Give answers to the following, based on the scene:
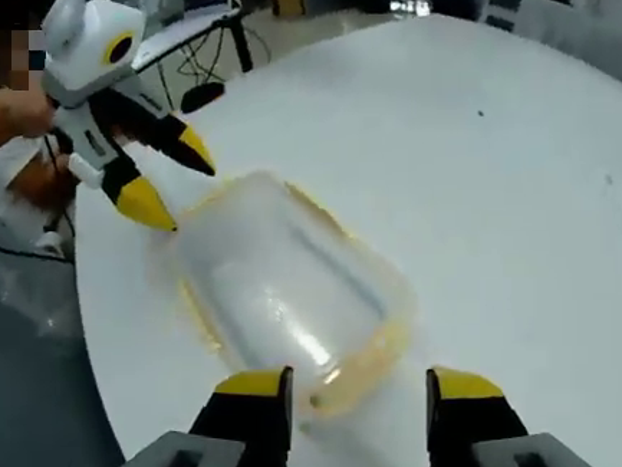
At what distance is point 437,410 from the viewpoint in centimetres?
7.5

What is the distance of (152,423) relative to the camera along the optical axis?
0.20 m

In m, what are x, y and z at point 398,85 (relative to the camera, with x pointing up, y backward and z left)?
(0.244, -0.441, -0.136)

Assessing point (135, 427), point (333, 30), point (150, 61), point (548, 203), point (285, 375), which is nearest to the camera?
point (285, 375)

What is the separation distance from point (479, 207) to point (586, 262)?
0.13 m

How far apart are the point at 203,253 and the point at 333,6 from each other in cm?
501.1

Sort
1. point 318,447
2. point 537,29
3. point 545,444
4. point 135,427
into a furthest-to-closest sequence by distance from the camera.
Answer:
point 537,29 → point 135,427 → point 318,447 → point 545,444

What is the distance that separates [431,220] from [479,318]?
0.337 feet

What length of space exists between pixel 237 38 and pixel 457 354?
0.90 meters

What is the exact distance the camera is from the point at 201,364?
0.742 ft

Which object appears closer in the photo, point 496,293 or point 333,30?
point 496,293

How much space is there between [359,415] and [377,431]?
0.055 feet

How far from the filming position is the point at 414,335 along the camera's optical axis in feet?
0.68

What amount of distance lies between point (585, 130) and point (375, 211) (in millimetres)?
384

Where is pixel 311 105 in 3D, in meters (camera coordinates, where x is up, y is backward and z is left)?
(0.198, -0.443, 0.004)

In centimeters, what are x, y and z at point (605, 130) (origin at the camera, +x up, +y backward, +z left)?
(17.8, -30.0, -47.4)

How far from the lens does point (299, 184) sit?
1.086 ft

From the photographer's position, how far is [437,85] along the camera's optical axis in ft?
1.40

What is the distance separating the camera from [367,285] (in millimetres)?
240

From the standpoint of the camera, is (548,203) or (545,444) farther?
(548,203)

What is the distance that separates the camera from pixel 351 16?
3513mm

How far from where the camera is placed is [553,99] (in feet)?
1.20

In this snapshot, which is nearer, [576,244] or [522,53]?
[576,244]
